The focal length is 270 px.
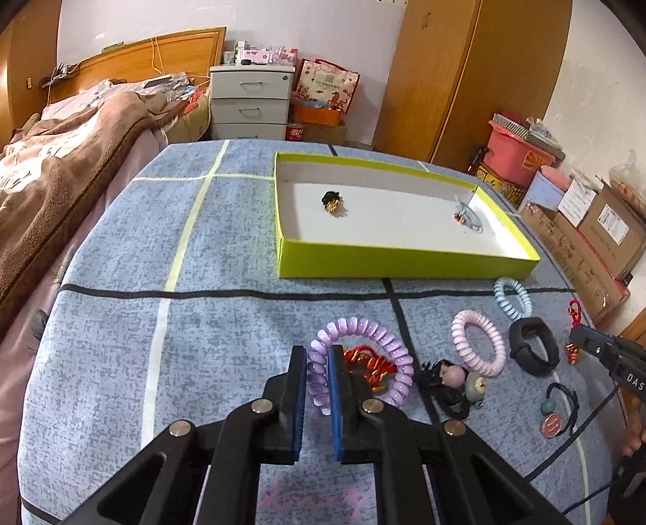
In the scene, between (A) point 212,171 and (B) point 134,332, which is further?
(A) point 212,171

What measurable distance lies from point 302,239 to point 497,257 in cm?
17.2

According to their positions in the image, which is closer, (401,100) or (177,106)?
(177,106)

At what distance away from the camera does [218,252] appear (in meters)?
0.189

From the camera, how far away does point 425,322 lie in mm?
177

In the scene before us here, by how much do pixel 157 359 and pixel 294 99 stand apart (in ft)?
5.149

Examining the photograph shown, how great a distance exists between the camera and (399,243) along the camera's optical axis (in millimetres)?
235

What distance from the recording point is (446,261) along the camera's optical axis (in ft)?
0.638

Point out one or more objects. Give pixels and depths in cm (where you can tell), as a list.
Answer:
- blue checked bedspread [215,333]: 14.3 cm
- purple coil band [363,359]
- beaded cord [557,409]
- green tray [389,259]: 18.4 cm

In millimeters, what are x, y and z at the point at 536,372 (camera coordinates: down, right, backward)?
(84, 175, -152)

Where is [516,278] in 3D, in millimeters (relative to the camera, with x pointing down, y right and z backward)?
(13, 211, -237)

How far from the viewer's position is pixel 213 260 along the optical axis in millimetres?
182

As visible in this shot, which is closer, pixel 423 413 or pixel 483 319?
pixel 423 413

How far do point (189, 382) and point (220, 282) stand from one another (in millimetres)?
70

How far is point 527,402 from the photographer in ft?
0.451

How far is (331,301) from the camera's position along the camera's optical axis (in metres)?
0.176

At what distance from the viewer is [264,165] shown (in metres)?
0.306

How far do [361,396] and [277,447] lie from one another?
0.110 feet
